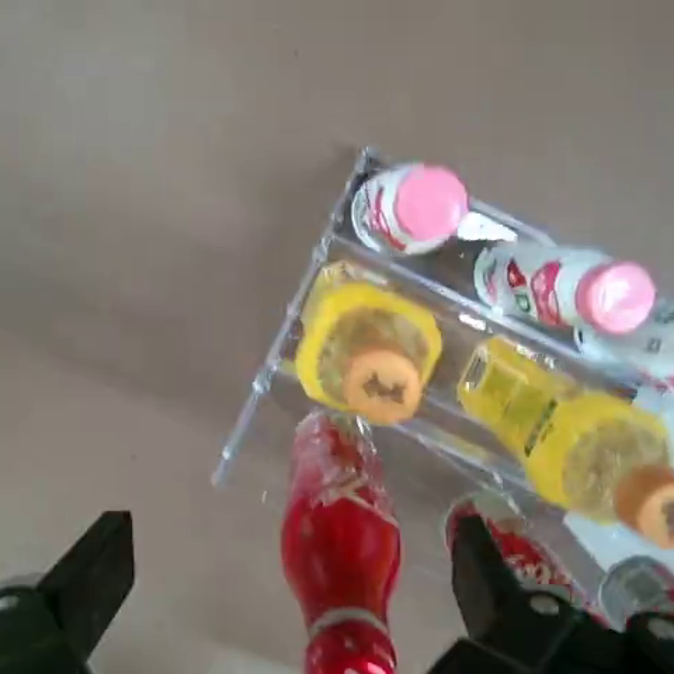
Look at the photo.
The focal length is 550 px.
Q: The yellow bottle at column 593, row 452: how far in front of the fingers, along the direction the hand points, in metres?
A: 0.096
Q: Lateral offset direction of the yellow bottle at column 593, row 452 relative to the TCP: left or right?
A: right
